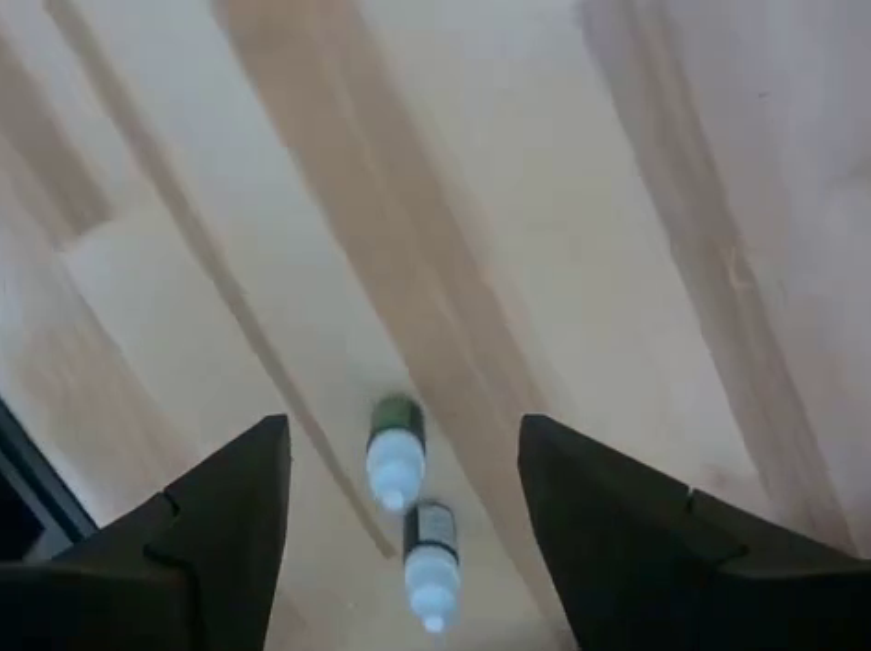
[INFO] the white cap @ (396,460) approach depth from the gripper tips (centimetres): 5.7
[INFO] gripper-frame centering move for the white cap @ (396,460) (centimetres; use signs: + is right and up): [0.4, -4.2]
